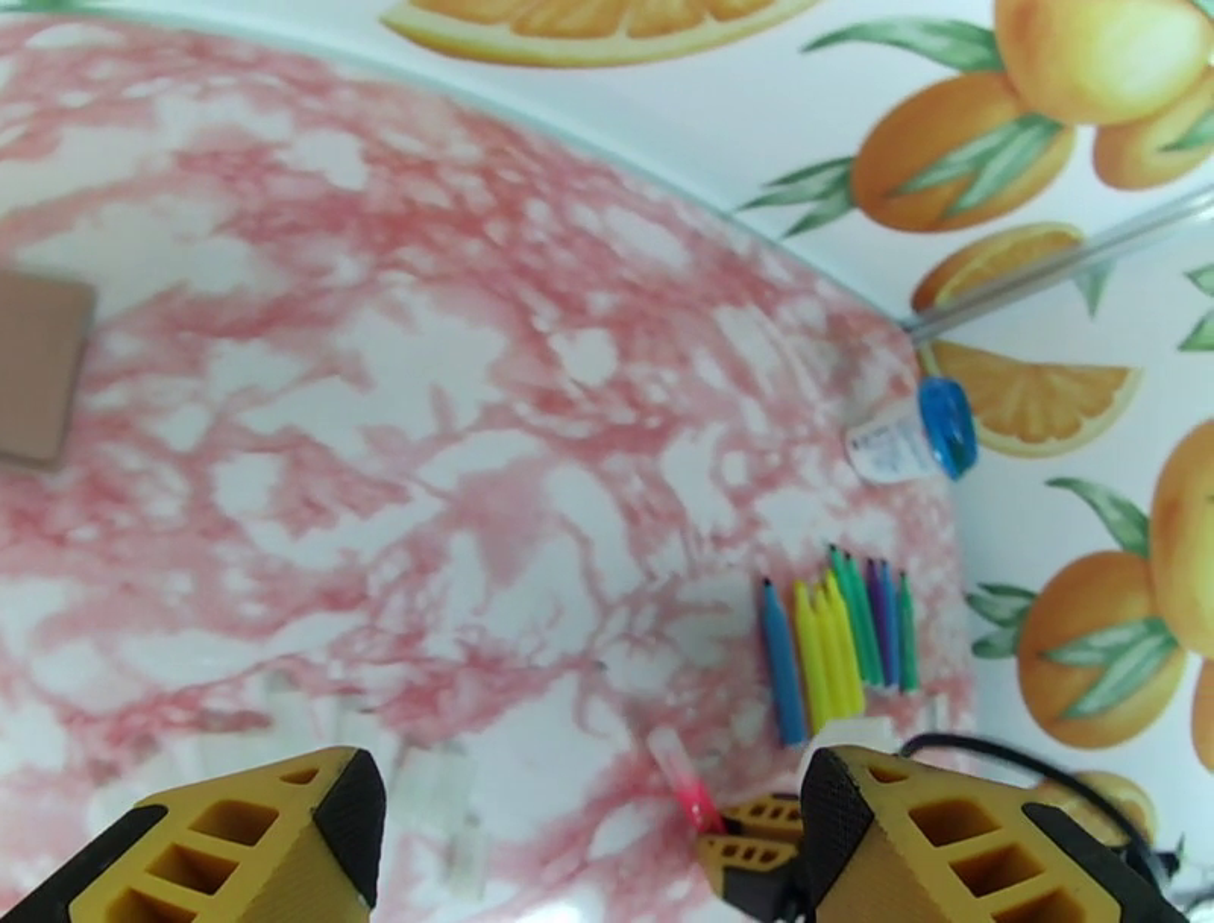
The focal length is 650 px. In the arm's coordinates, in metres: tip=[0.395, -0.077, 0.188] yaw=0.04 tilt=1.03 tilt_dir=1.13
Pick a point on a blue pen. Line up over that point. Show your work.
Blue pen: at (782, 655)
Going straight down, the gripper lands at: (316, 726)
Error right in the image ≈ 0.295 m
Error up in the image ≈ 0.049 m
Image right, in the arm's axes = (cos(yaw), sin(yaw)) = (cos(0.04), sin(0.04)) = (0.999, 0.040)
Image up, in the arm's axes = (-sin(yaw), cos(yaw)) = (-0.040, 0.999)
Move = error right * image right + error up * image up = 0.295 * (0.999, 0.040) + 0.049 * (-0.040, 0.999) = (0.293, 0.061) m
Target = tip + move = (0.395, -0.077) + (0.293, 0.061) = (0.688, -0.016) m
Length of the move = sqrt(0.293^2 + 0.061^2) = 0.299 m
Already lined up (within 0.02 m)? 0.299 >= 0.02, so no
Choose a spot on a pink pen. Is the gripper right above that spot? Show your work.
Pink pen: at (663, 741)
Going straight down, the gripper lands at: (316, 726)
Error right in the image ≈ 0.193 m
Error up in the image ≈ -0.004 m
Image right, in the arm's axes = (cos(yaw), sin(yaw)) = (cos(0.04), sin(0.04)) = (0.999, 0.040)
Image up, in the arm's axes = (-sin(yaw), cos(yaw)) = (-0.040, 0.999)
Move = error right * image right + error up * image up = 0.193 * (0.999, 0.040) + (-0.004) * (-0.040, 0.999) = (0.193, 0.004) m
Target = tip + move = (0.395, -0.077) + (0.193, 0.004) = (0.588, -0.073) m
Length of the move = sqrt(0.193^2 + 0.004^2) = 0.193 m
Lined up (within 0.02 m)? 0.193 >= 0.02, so no
